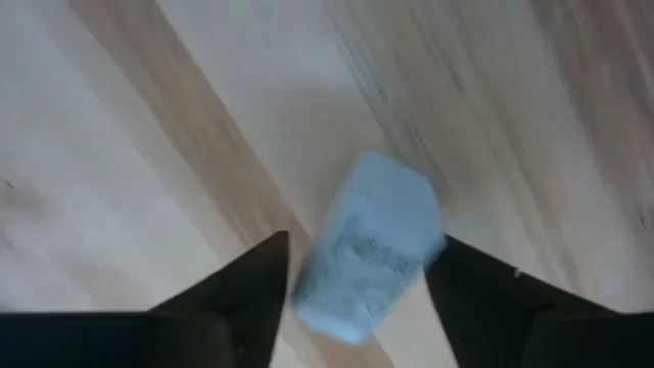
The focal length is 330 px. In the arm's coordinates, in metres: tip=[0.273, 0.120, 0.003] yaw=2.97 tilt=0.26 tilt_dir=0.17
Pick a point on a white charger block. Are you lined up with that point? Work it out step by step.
White charger block: at (380, 239)
Going straight down, the gripper lands at: (359, 244)
Gap right in the picture ≈ 0.008 m
Gap up in the picture ≈ 0.014 m
Picture right, in the arm's axes = (cos(yaw), sin(yaw)) = (cos(2.97), sin(2.97)) = (-0.985, 0.171)
Picture up, in the arm's axes = (-sin(yaw), cos(yaw)) = (-0.171, -0.985)
Move = gap right * picture right + gap up * picture up = 0.008 * (-0.985, 0.171) + 0.014 * (-0.171, -0.985) = (-0.010, -0.012) m
New position = tip + move = (0.273, 0.120) + (-0.010, -0.012) = (0.263, 0.108) m
Distance to move = sqrt((-0.010)^2 + (-0.012)^2) = 0.016 m
Lined up (within 0.02 m)? 0.016 < 0.02, so yes
